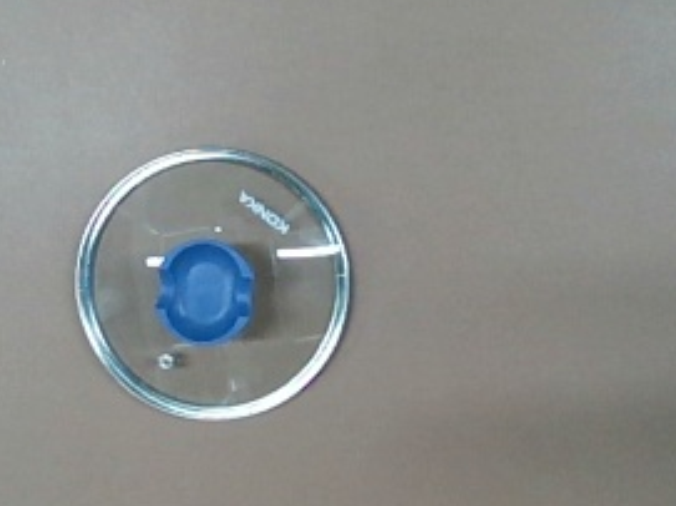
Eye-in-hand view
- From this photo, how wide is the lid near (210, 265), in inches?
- I'd estimate 6.7 in.
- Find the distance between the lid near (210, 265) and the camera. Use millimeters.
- The lid near (210, 265) sits about 560 mm away.
